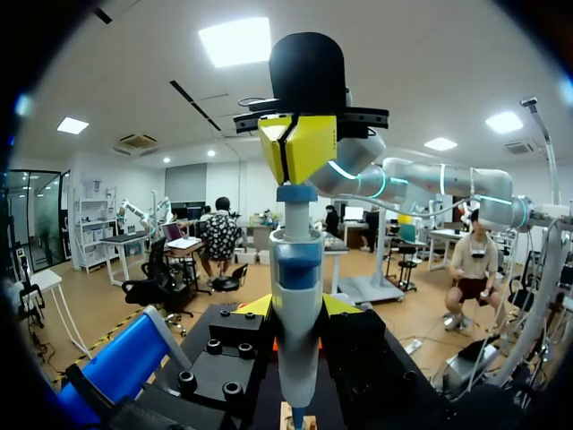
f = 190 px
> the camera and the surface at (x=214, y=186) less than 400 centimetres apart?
No
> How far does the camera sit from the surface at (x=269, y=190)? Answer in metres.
About 5.193 metres from the camera.
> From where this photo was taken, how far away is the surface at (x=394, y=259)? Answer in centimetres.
Estimated at 390.6 centimetres.
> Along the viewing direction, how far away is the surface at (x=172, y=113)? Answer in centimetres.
It's about 203.8 centimetres away.
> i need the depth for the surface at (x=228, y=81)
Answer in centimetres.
163.7 centimetres, roughly.
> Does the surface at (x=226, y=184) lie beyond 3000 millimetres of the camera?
Yes
